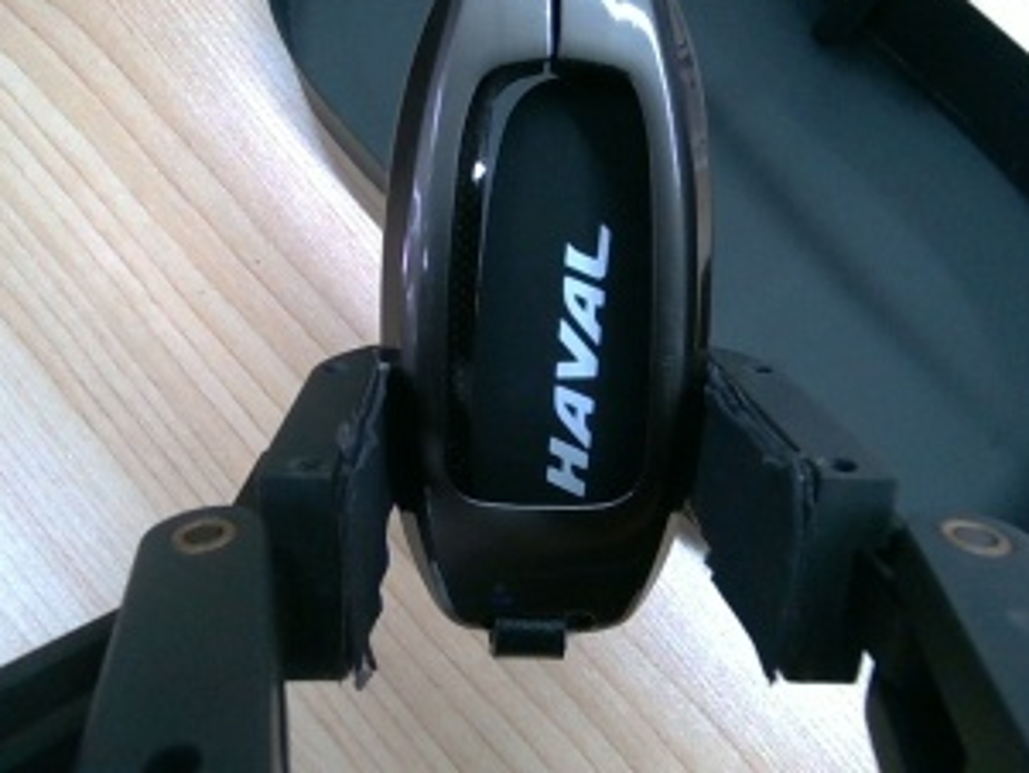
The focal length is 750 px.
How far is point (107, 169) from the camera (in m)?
0.226
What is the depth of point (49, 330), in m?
0.217
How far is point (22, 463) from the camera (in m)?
0.210
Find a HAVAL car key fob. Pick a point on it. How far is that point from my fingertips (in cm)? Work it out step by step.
Where the fingertips would meet: at (536, 405), depth ≈ 11.2 cm
HAVAL car key fob: at (545, 234), depth ≈ 8.8 cm
Forward = object depth - fingertip depth = 8.8 - 11.2 = -2.4 cm
Right of the fingertips ≈ -0.1 cm
Down from the fingertips ≈ -2.2 cm
Total distance = sqrt(forward^2 + right^2 + down^2) = sqrt((-2.4)^2 + (-0.1)^2 + (-2.2)^2) = 3.3 cm
